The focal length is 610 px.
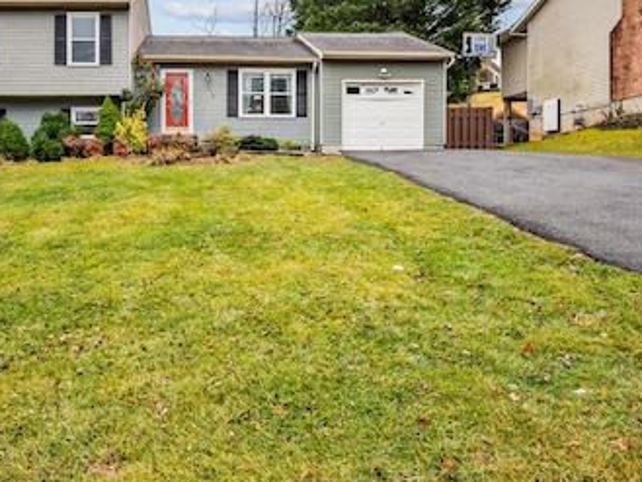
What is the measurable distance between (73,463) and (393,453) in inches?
74.9

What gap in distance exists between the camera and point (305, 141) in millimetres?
19822

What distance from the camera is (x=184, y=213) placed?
900 cm

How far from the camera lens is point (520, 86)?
32555mm

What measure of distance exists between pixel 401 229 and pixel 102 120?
11.4 meters

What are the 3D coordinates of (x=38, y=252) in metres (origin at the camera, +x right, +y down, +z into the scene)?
(-3.57, 0.15, 7.25)

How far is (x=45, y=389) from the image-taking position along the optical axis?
427 centimetres

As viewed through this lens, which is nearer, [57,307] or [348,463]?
[348,463]

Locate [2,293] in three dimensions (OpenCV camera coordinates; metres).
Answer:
(-3.36, 0.57, 6.00)

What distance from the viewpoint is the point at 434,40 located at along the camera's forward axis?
110ft

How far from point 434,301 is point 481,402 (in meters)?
1.75

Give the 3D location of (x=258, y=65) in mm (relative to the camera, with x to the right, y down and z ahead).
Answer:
(-2036, -5614, 19445)

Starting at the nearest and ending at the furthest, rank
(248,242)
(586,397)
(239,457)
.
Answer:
(239,457)
(586,397)
(248,242)

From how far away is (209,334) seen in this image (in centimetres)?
516

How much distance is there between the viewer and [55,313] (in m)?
5.55

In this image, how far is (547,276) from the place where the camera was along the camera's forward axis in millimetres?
6682

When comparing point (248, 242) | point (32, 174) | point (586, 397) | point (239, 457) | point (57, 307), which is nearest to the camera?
point (239, 457)

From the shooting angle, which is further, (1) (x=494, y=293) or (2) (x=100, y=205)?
(2) (x=100, y=205)

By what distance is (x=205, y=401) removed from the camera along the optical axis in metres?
4.19

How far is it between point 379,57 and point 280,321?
1603cm

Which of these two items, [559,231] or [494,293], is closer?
[494,293]

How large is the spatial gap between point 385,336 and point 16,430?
2.94 meters

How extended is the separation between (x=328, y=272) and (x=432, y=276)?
105 centimetres
